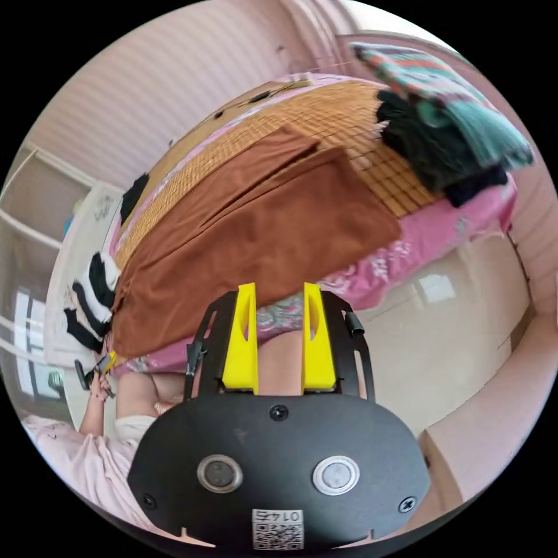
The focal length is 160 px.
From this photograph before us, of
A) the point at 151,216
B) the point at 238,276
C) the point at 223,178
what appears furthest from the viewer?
the point at 151,216

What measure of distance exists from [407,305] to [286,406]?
810 mm

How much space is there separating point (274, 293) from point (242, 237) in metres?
0.13

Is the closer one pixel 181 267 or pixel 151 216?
pixel 181 267

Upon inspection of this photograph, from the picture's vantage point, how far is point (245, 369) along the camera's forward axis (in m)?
0.06

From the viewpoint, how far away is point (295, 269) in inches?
10.32

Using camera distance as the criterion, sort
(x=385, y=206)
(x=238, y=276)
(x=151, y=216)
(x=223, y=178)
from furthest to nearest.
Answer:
(x=151, y=216)
(x=223, y=178)
(x=238, y=276)
(x=385, y=206)

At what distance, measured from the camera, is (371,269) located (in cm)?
23.0

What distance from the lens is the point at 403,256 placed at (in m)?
0.21

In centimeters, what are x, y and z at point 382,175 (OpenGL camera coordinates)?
(18.8, 19.7, -22.1)

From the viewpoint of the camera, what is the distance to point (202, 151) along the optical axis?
2.007 ft

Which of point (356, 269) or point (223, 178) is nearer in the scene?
point (356, 269)

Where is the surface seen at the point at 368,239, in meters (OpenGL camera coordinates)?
(0.137, 0.069, -0.224)

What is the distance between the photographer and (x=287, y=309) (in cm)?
27.6

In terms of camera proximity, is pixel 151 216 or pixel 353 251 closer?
pixel 353 251

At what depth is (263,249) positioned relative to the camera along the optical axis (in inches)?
11.35

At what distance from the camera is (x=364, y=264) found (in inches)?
9.06

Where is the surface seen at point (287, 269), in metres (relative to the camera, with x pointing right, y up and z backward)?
(0.013, 0.025, -0.268)

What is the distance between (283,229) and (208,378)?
25.6cm

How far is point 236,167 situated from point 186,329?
47.1 cm

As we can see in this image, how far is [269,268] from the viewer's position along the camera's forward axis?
280 mm

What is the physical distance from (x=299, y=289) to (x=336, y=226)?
4.63 inches

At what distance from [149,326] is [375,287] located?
572 mm
